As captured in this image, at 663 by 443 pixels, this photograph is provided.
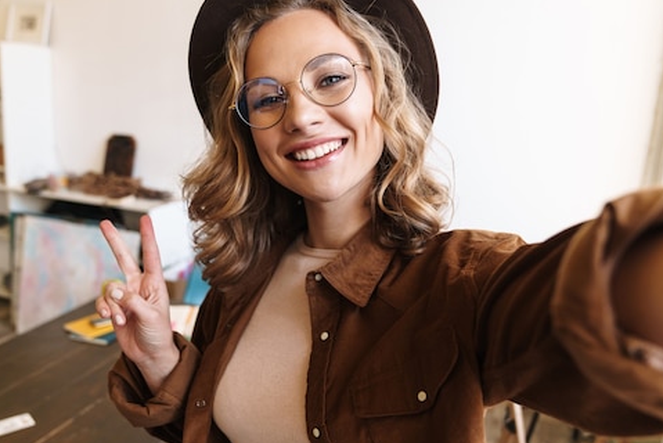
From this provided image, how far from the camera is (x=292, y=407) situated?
2.73ft

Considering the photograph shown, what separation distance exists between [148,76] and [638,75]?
3032mm

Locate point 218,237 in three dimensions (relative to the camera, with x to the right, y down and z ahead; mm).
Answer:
(-248, 35, 1096)

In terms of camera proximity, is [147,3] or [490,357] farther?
[147,3]

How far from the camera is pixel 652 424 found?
464mm

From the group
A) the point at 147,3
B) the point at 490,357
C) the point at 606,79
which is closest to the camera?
the point at 490,357

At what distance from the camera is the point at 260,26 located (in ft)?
3.21

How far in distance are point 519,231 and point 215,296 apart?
2.17 m

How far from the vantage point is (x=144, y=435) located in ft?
4.71

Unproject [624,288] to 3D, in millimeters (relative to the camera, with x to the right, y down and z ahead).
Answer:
(236, 54, 407)

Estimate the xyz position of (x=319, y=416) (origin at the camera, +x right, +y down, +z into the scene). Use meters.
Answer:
(-0.02, 0.31, 0.79)

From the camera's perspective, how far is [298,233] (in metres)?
1.13

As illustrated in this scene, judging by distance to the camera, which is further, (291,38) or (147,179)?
(147,179)

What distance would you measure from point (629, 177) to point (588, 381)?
8.02ft

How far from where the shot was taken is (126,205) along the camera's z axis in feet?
11.5

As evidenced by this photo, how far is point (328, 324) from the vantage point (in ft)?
2.86

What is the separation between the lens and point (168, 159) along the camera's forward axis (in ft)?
12.0

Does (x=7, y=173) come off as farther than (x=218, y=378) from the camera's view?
Yes

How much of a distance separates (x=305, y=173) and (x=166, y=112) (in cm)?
301

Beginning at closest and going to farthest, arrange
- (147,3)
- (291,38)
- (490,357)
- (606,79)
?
(490,357)
(291,38)
(606,79)
(147,3)

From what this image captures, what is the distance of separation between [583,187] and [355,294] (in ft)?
7.26

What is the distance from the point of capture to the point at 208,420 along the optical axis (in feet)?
3.06

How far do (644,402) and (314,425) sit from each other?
522 mm
